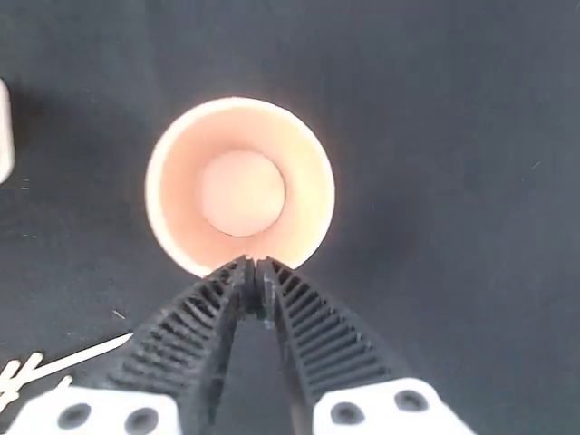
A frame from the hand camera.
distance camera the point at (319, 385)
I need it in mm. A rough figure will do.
84
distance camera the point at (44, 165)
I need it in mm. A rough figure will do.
261
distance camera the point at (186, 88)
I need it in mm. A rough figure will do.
264
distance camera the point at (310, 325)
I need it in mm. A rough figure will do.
103
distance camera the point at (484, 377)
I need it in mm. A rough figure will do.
296
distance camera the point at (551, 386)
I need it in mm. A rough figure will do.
300
